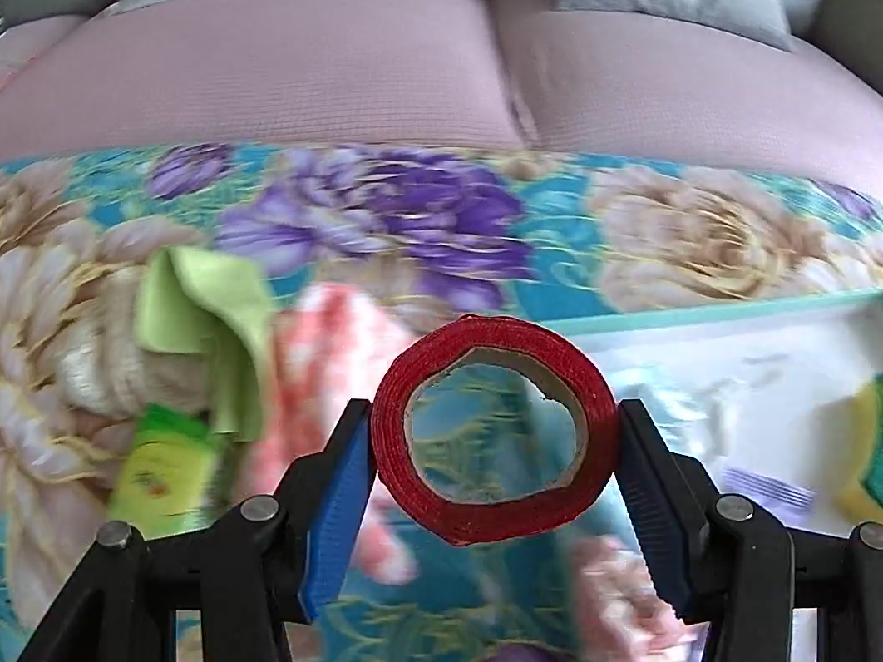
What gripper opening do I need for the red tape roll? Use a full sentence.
For the red tape roll, the width is 0.056 m.

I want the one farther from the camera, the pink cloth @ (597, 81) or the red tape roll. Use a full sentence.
Of the pink cloth @ (597, 81) and the red tape roll, the one farther from the camera is the pink cloth.

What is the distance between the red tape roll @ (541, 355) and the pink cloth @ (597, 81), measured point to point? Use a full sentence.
Taking depth into account, the red tape roll @ (541, 355) and the pink cloth @ (597, 81) are 0.466 m apart.

